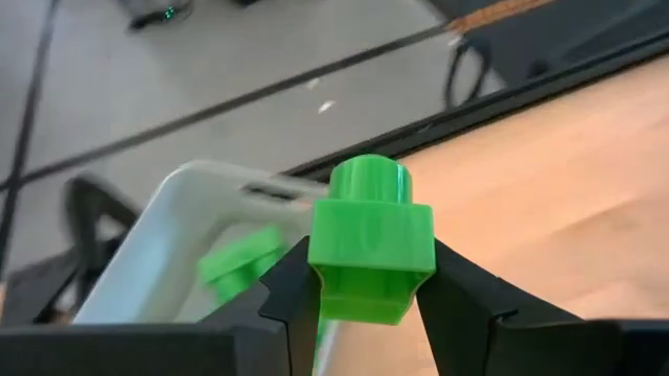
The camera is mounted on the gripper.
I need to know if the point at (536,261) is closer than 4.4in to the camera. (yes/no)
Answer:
no
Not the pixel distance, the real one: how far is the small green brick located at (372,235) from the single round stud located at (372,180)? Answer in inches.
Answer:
approx. 0.7in
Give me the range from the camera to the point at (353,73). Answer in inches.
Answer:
approx. 58.5in
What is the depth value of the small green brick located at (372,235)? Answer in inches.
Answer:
approx. 3.3in
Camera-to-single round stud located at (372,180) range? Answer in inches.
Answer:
approx. 3.7in
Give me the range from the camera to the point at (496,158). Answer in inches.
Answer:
approx. 11.7in
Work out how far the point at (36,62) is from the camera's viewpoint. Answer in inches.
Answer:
approx. 77.4in
